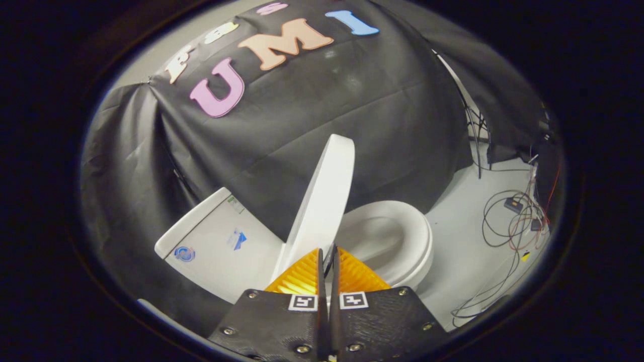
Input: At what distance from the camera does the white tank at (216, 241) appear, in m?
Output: 0.319 m.
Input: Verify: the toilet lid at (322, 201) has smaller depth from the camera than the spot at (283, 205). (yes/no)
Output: Yes.
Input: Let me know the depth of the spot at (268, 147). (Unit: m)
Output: 0.658 m.
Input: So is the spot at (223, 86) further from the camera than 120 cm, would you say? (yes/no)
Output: No.
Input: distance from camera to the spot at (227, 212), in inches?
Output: 16.3 in.
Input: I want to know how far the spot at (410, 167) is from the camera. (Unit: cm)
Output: 66.5 cm.
